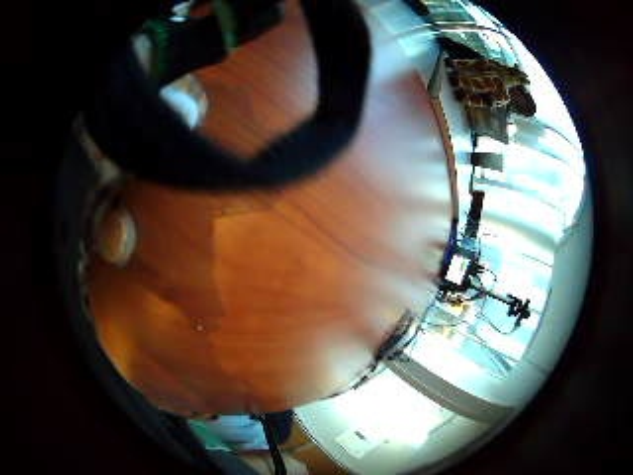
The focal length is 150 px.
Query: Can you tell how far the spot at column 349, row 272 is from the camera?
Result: 4.6 inches
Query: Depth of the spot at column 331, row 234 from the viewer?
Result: 3.7 inches
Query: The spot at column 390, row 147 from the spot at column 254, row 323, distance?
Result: 6.2 inches
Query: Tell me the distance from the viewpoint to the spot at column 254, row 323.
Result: 3.0 inches
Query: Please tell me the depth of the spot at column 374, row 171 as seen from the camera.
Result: 3.9 inches
